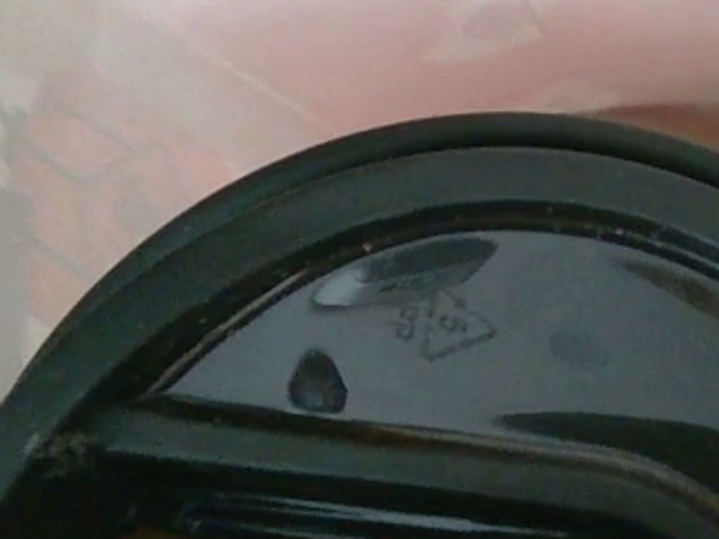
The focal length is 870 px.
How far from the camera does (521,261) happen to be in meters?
0.072

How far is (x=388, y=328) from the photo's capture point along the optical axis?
2.87 inches

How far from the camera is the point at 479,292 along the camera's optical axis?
72 millimetres

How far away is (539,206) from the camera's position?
0.070m

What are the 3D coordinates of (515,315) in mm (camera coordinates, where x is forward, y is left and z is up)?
(71, -13, -4)

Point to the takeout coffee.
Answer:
(508, 417)

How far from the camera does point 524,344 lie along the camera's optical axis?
71mm

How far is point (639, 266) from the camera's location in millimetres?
69

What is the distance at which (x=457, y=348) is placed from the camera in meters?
0.072

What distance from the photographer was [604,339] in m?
0.069

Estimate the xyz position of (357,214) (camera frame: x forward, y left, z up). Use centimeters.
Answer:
(7.1, 0.0, 0.4)
